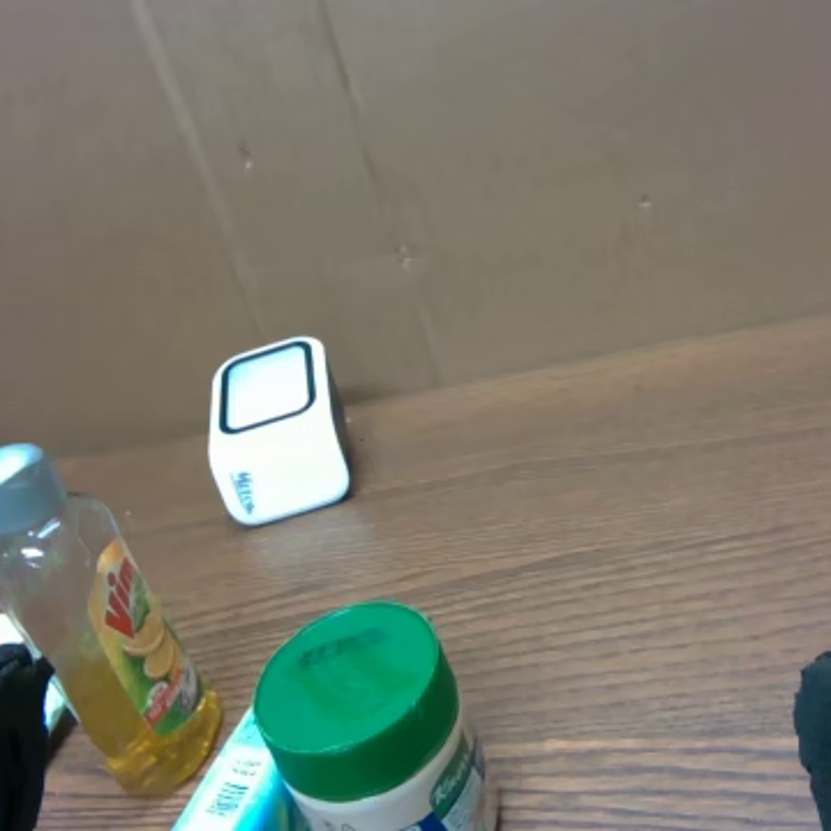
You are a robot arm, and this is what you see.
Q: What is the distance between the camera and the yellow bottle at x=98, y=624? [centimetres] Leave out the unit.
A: 30.5
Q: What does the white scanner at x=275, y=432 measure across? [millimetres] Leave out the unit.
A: 94
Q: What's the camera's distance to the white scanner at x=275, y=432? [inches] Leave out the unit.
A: 20.1
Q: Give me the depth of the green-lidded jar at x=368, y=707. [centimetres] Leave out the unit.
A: 23.5
